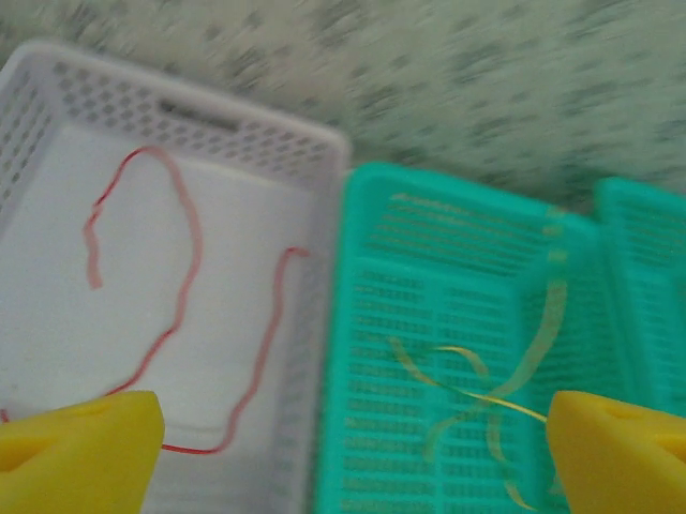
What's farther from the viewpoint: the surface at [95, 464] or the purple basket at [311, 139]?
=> I'd go with the purple basket at [311, 139].
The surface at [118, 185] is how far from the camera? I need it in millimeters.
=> Looks like 366 mm.
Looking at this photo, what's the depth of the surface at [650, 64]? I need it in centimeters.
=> Somewhere near 33.7 cm.
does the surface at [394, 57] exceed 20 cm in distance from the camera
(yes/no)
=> Yes
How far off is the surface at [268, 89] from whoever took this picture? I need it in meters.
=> Maybe 0.360 m.
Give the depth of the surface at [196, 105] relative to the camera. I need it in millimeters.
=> Looks like 343 mm.
